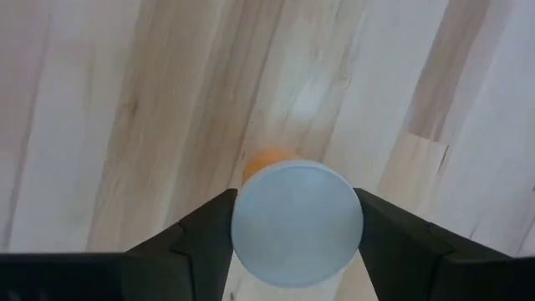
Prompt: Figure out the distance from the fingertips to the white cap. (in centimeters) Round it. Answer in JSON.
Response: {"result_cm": 2}

